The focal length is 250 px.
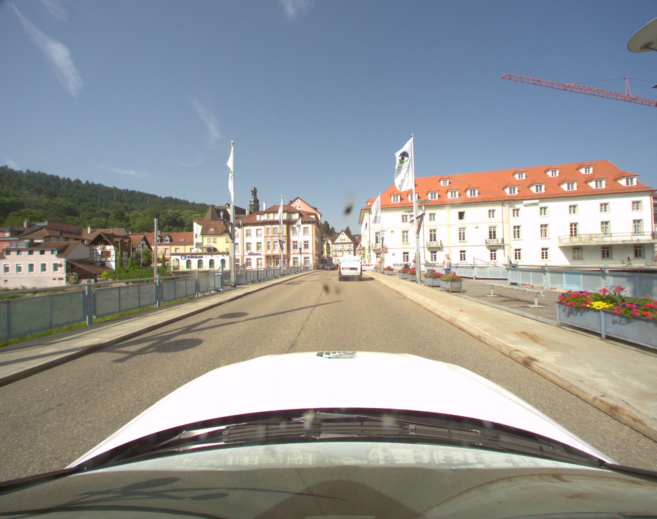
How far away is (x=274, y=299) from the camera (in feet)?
32.3

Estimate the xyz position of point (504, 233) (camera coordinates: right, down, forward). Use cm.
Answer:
(2683, -387, 3856)

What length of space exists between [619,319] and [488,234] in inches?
1605

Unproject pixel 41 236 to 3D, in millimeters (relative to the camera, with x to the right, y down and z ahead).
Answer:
(-66795, -4972, 56252)

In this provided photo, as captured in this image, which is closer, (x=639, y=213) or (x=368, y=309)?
(x=368, y=309)

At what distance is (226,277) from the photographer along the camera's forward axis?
1526 cm

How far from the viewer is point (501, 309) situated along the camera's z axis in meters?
6.53

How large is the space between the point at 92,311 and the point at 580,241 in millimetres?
49523

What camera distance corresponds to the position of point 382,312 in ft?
23.2

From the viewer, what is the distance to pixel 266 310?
7777mm

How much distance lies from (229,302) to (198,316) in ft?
7.31

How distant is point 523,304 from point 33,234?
293ft

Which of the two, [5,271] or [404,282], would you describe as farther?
[5,271]

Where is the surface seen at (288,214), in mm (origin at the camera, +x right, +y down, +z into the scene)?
(-9765, -9445, 54252)

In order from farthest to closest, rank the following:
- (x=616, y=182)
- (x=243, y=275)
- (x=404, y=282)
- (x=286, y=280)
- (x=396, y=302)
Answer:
(x=616, y=182), (x=286, y=280), (x=243, y=275), (x=404, y=282), (x=396, y=302)

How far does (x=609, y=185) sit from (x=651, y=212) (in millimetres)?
6026

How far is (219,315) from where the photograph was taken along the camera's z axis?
23.7 ft

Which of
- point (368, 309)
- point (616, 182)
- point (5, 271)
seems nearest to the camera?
point (368, 309)

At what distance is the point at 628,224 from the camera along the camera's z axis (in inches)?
1394

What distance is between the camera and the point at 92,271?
175 ft

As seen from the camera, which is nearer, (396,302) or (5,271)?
(396,302)

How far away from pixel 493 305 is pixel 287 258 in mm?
48416

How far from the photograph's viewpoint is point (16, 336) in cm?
471
